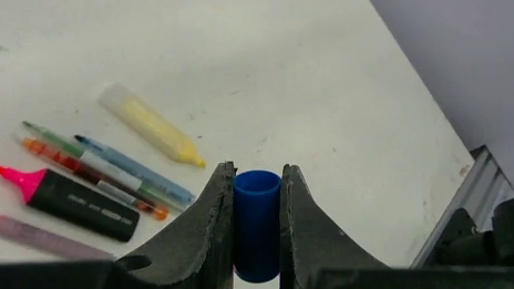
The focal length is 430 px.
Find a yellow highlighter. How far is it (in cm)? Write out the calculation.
Position in the image: (116, 99)
Opposite edges: (106, 90), (203, 167)
Span in pixels = sqrt((203 - 106)^2 + (167 - 90)^2) = 124 px
Physical span ≈ 10.5 cm
Distance = focal length * physical span / span in pixels = 430 * 10.5 / 124 = 36.4 cm
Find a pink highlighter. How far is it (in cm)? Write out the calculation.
Position in the image: (48, 192)
Opposite edges: (58, 216), (72, 181)
Span in pixels = sqrt((72 - 58)^2 + (216 - 181)^2) = 38 px
Physical span ≈ 2.4 cm
Distance = focal length * physical span / span in pixels = 430 * 2.4 / 38 = 27.2 cm
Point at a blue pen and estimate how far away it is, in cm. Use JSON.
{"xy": [110, 154], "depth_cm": 33.0}
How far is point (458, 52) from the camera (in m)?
0.75
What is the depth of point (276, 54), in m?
0.53
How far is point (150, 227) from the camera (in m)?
0.33
